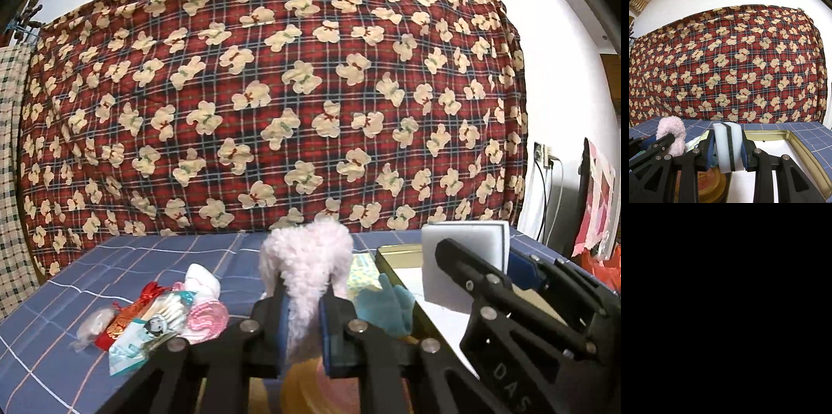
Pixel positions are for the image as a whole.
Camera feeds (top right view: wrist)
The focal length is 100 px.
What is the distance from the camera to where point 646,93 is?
567 mm

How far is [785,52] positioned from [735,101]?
41.2 centimetres

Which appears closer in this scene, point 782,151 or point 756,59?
point 782,151

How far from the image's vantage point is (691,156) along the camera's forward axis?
63 mm

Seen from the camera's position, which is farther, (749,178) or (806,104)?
(806,104)

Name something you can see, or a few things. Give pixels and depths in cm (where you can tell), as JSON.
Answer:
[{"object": "gold-rimmed white tray", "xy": [807, 150]}, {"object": "scrunchie", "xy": [671, 124], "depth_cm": 12.2}]

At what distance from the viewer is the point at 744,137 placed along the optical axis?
9.7 centimetres

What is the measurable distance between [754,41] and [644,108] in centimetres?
95.6

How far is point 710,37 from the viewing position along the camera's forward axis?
46.2cm

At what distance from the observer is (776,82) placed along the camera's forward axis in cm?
47.1

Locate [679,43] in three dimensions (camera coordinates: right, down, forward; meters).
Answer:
(-0.325, -0.388, 0.476)

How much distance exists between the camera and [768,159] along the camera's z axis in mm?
63

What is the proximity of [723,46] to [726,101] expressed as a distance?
29.3cm

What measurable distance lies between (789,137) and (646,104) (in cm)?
96.8

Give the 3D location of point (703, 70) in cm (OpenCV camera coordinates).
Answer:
(-13.8, -16.1, 46.9)

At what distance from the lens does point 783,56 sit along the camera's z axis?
438 mm

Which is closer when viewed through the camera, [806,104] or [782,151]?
[782,151]

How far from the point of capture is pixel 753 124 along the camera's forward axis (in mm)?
478
